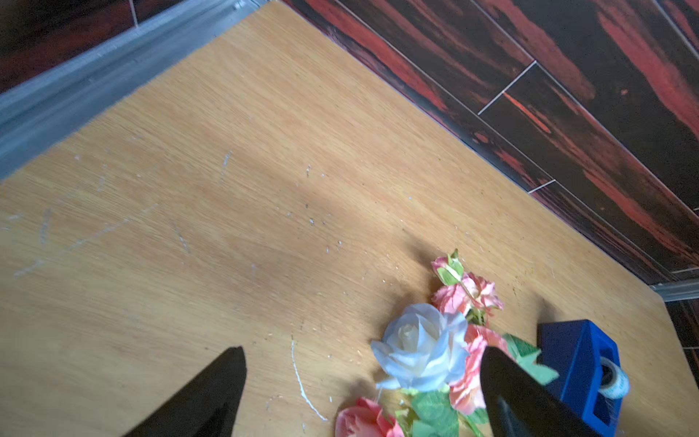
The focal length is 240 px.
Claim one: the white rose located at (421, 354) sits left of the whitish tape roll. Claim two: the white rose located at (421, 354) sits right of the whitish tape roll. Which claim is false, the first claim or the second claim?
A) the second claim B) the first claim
A
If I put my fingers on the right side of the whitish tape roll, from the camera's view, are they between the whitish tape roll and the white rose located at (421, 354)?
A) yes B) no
B
